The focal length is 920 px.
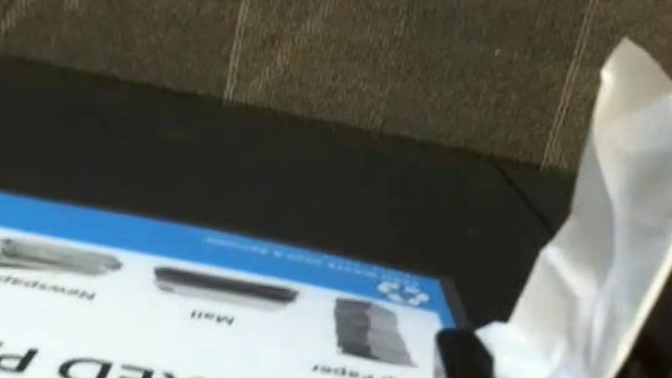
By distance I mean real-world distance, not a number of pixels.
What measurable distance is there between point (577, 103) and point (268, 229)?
497 mm

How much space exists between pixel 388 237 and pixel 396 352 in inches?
6.37

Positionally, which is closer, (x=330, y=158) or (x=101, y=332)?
(x=101, y=332)

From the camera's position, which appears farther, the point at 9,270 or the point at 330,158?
the point at 330,158

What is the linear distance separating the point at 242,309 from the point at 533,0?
582 mm

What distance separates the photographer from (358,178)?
632 mm

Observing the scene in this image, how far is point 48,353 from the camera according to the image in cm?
28.8

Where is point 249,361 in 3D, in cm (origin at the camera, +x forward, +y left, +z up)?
(31.2, 3.0, -5.9)

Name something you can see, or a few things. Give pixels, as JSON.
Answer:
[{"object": "crumpled paper", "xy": [617, 195]}]

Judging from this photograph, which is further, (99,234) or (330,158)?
(330,158)

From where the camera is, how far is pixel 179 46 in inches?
33.48

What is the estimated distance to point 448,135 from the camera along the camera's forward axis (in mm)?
876

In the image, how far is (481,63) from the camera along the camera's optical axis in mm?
861

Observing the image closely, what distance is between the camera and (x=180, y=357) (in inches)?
12.00

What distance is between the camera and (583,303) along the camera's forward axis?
151mm

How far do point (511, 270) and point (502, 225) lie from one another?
0.102 m

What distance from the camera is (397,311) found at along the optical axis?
39.0cm

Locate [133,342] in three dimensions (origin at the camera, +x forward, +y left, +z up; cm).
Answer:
(30.7, 6.8, -5.2)
